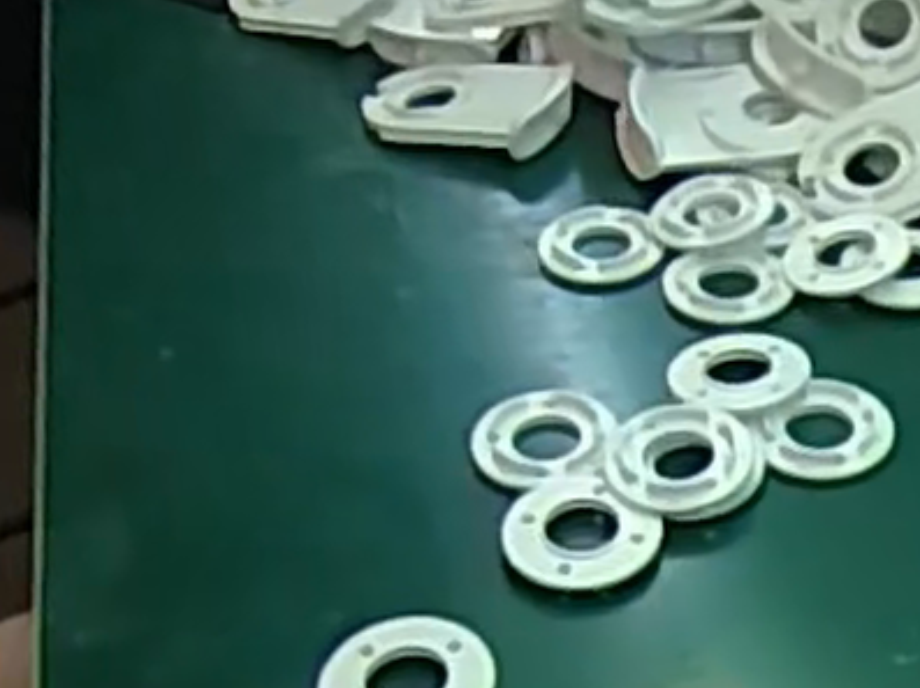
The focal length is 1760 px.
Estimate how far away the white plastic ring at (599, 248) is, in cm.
62.4
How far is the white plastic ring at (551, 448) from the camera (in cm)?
53.5
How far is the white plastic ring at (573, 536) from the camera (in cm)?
50.2
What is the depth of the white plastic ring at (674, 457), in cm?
52.4
